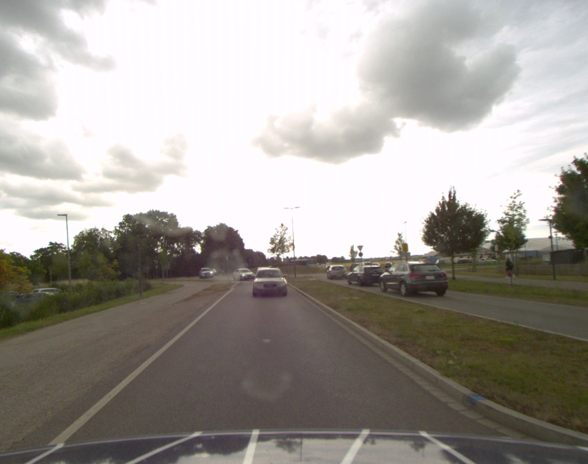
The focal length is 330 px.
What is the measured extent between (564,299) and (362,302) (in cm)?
873

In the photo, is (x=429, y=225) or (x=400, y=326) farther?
(x=429, y=225)

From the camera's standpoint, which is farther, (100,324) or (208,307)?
(208,307)

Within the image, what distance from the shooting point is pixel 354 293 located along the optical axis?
1671cm

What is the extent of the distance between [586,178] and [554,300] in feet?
16.8

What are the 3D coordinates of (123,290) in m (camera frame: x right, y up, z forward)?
(-13.02, -4.41, 23.04)

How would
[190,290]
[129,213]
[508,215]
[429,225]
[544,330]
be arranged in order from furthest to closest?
1. [129,213]
2. [508,215]
3. [429,225]
4. [190,290]
5. [544,330]

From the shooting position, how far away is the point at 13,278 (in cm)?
1494

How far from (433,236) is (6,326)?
26.8 metres

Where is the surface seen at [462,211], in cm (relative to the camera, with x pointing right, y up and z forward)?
(1207, 136, 2574)

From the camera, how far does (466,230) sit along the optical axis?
24.5 metres

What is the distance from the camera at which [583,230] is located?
14.2m

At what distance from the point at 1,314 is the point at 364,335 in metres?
15.2

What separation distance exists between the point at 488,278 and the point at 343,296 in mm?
18085

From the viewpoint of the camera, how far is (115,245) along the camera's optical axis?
238ft

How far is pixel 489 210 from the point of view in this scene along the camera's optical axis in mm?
25145

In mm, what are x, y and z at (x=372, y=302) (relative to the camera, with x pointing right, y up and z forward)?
(2968, -2808, 12999)

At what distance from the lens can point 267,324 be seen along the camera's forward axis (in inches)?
344

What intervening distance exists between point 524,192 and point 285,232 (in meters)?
36.7

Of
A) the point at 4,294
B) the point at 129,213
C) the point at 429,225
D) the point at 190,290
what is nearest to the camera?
the point at 4,294

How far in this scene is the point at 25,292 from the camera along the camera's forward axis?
14836mm

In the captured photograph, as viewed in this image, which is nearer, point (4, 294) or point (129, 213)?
point (4, 294)

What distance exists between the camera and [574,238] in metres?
15.2
